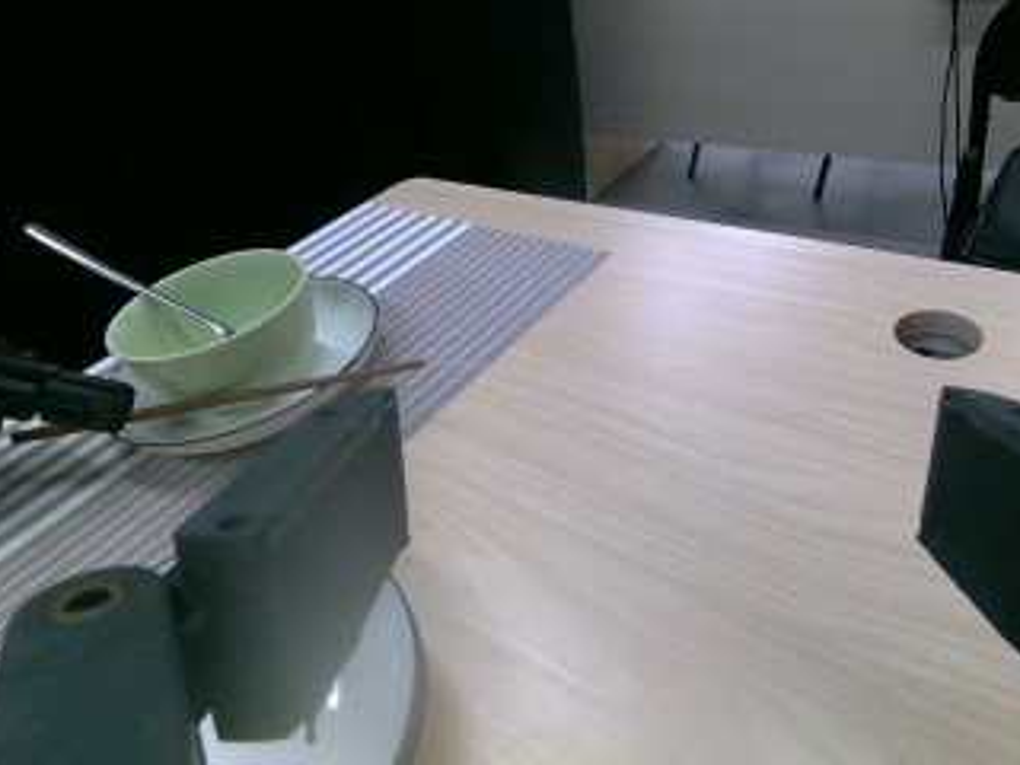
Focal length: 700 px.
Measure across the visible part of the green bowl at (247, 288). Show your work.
True span ≈ 12.1 cm
Edges: (106, 344), (310, 307)
Apparent span = √((310 − 106)² + (344 − 307)²) = 207 px
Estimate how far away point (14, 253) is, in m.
1.078
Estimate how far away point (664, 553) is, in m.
0.326
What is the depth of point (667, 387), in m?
0.416
